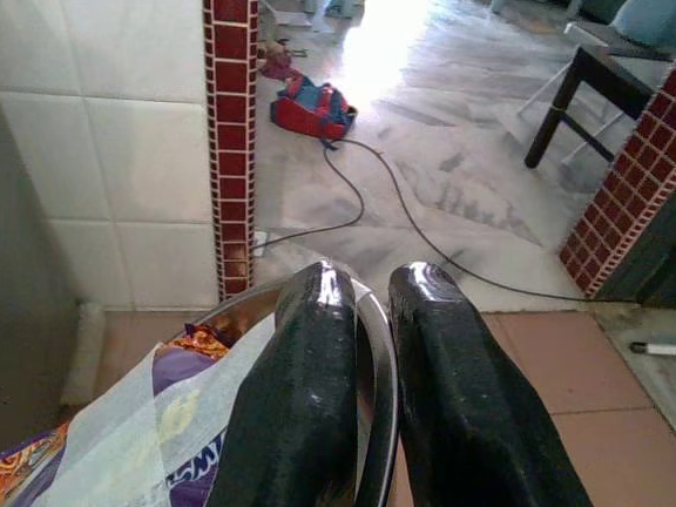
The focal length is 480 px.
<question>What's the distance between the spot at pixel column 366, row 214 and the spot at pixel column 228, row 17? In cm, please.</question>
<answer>77.0 centimetres</answer>
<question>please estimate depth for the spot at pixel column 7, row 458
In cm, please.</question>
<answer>17.0 centimetres</answer>
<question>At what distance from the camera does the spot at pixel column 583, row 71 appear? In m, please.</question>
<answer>1.380 metres</answer>
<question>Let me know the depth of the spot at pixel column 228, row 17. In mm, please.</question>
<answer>624 millimetres</answer>
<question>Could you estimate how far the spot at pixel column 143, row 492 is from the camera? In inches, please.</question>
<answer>4.6 inches</answer>
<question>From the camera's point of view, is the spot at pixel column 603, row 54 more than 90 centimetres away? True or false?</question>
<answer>true</answer>
